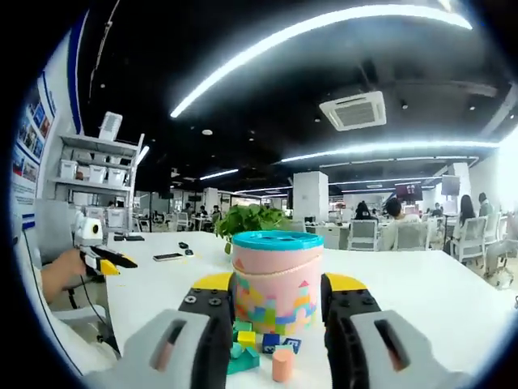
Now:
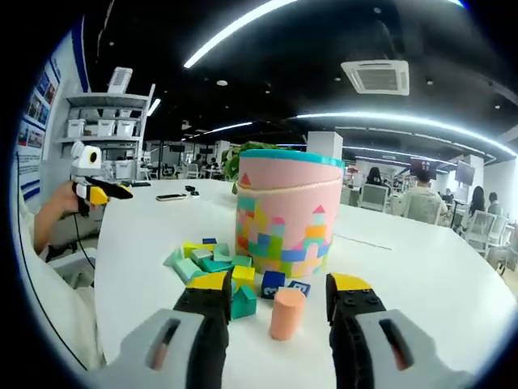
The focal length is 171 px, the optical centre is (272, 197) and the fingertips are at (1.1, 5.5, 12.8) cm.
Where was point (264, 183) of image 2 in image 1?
[256, 269]
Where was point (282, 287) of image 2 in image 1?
[278, 345]
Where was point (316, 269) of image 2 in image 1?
[306, 325]
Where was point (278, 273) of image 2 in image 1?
[274, 335]
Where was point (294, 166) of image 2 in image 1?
[280, 256]
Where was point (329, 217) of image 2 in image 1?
[313, 287]
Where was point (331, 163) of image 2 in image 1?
[311, 245]
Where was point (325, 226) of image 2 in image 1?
[310, 294]
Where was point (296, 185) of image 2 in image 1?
[283, 269]
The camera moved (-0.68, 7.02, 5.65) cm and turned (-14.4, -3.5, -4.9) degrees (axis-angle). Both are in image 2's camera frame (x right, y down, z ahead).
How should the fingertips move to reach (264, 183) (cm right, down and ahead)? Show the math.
In image 1: (256, 269)
Lens distortion: too large to triangulate
Depth by eye ~ 24.5 cm
Right of the camera = (x - centre x) * depth / focal length = (264 - 272) * 24.5 / 171 = -1.1 cm
Down from the camera = (y - centre y) * depth / focal length = (183 - 197) * 24.5 / 171 = -2.0 cm
Offset = (right, down, depth) - fingertips = (-1.1, -2.0, 24.5) - (1.1, 5.5, 12.8) = (-2.2, -7.5, 11.7) cm
Between the fingers? no
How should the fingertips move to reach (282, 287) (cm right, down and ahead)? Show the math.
In image 1: (278, 345)
Lens distortion: too large to triangulate
Depth by eye ~ 15.3 cm
Right of the camera ~ 1.0 cm
Down from the camera ~ 8.9 cm
Offset = (right, down, depth) - fingertips = (1.0, 8.9, 15.3) - (1.1, 5.5, 12.8) = (-0.1, 3.4, 2.5) cm
Between the fingers? no
